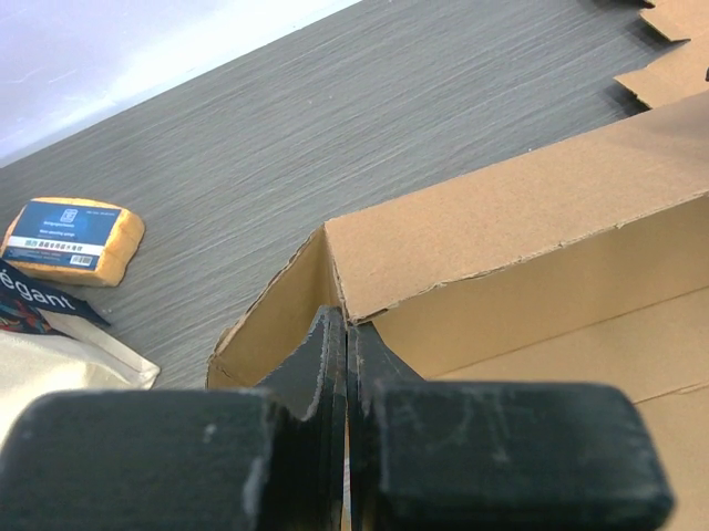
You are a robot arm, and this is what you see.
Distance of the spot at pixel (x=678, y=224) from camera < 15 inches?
yes

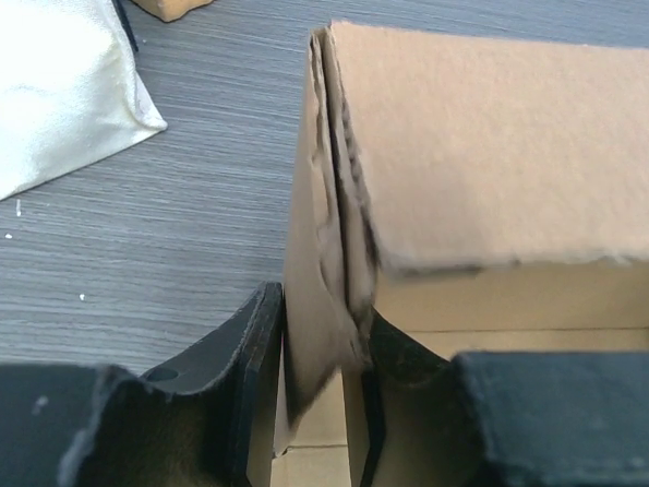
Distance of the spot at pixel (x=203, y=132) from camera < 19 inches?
yes

